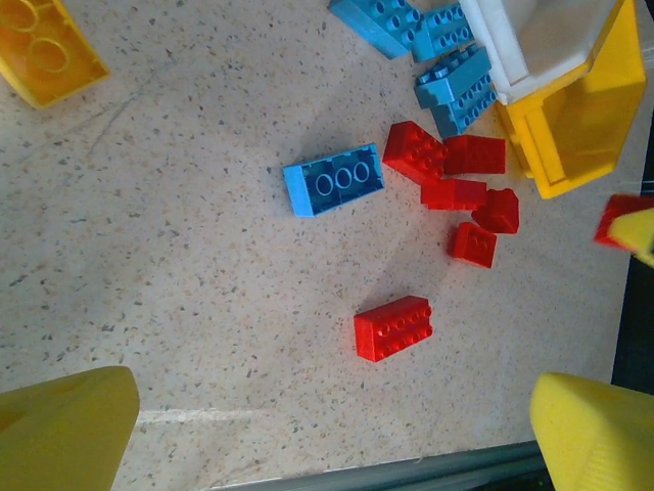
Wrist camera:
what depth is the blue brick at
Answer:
24.8 centimetres
